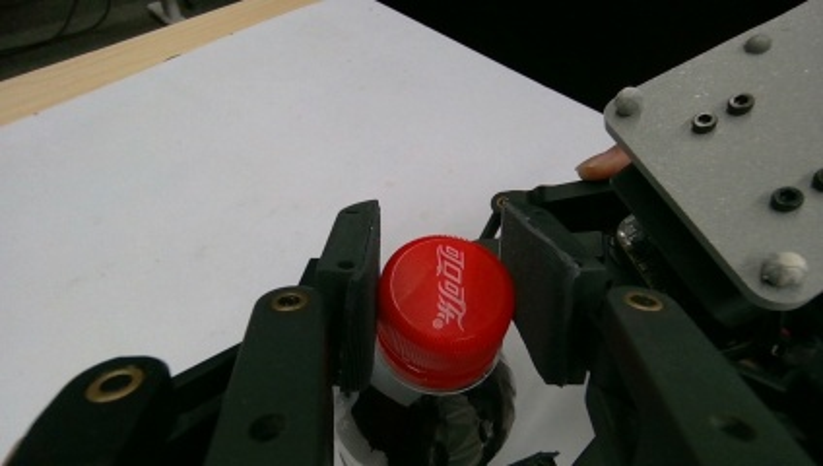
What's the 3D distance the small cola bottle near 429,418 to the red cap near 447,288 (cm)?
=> 5.2 centimeters
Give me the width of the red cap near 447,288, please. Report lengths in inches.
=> 1.1 inches
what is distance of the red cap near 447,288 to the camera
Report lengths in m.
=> 0.093 meters
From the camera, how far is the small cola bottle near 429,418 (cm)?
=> 12.3 centimeters
